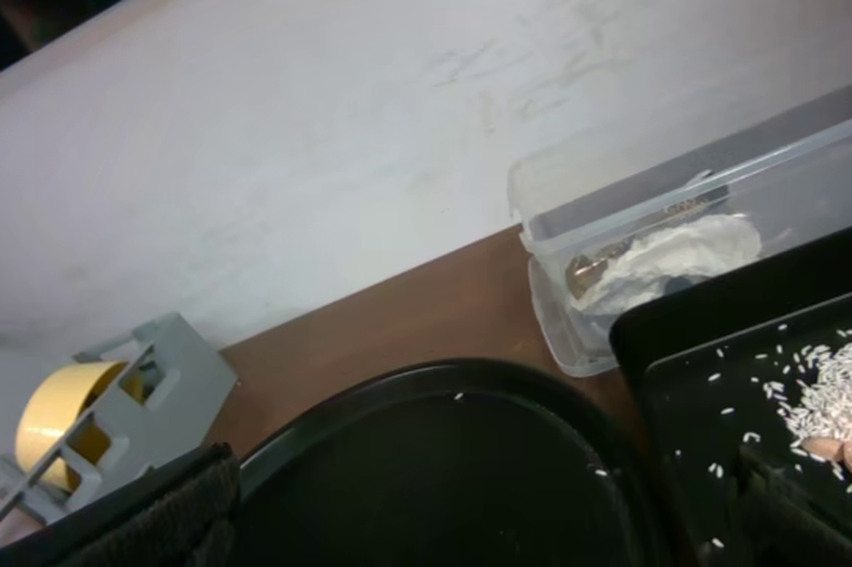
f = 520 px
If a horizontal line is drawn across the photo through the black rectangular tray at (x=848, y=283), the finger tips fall below it.
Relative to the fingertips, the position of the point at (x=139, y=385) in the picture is higher.
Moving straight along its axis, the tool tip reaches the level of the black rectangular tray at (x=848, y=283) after 214 mm.
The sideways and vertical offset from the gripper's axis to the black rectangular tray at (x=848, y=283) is 226 mm right and 60 mm down.
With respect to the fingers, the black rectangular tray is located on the right.
